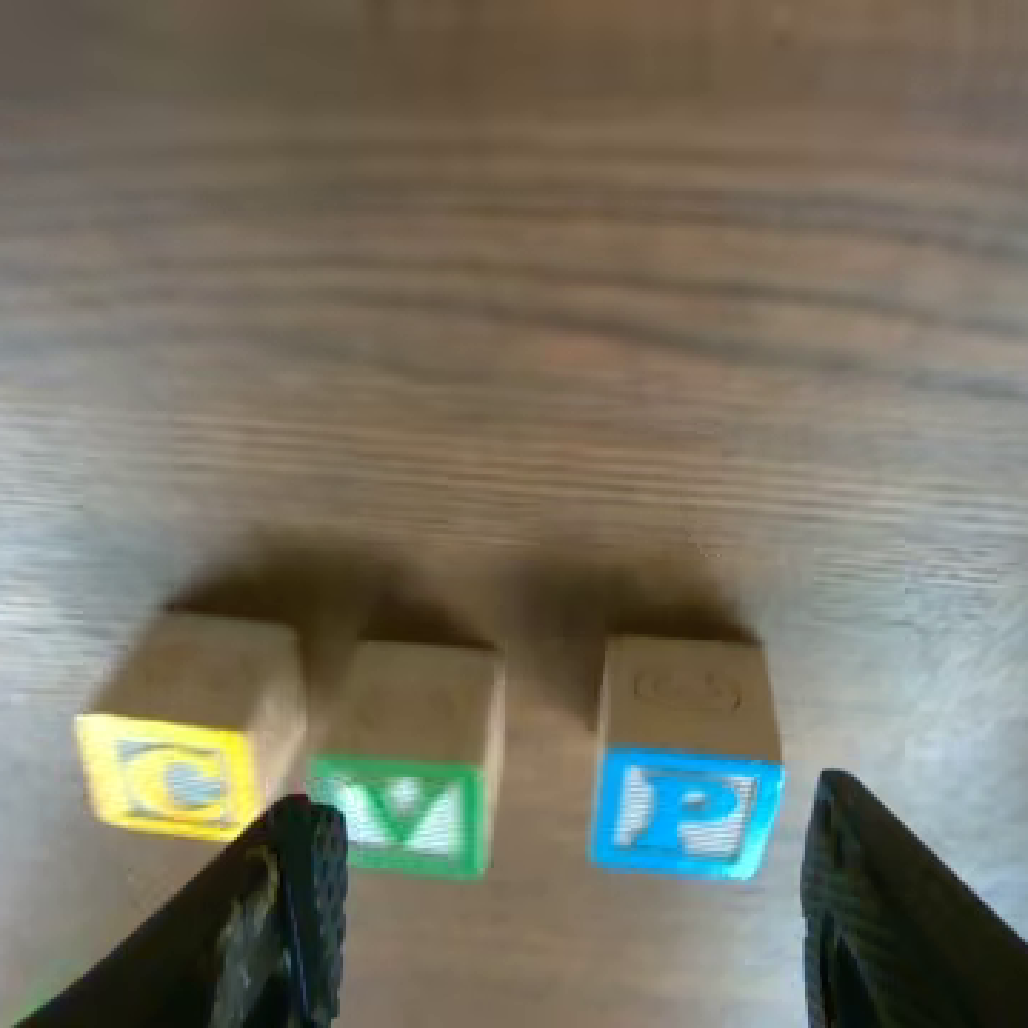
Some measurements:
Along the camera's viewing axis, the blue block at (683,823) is 16 cm out.
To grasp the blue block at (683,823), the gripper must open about 3 cm.
